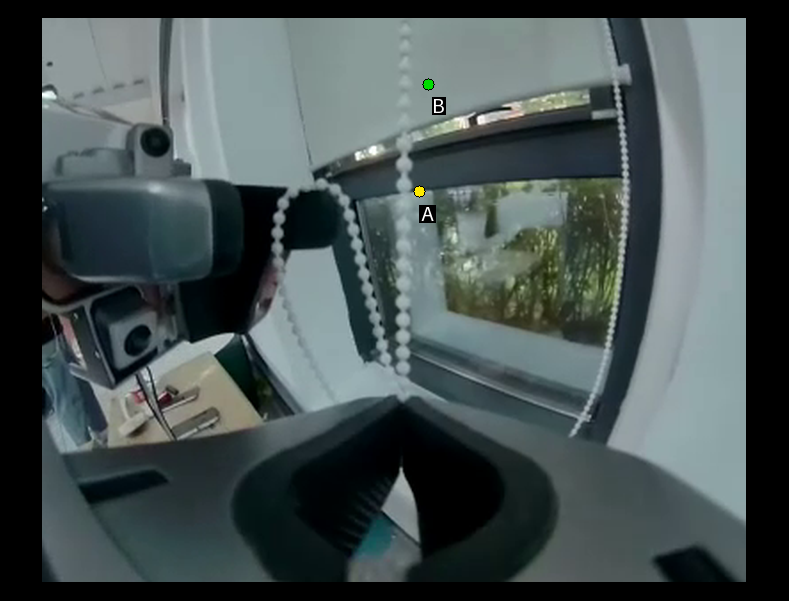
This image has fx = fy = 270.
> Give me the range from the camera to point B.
About 34.8 cm.
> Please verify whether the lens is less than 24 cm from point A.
No.
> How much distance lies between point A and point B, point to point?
About 21.2 cm.
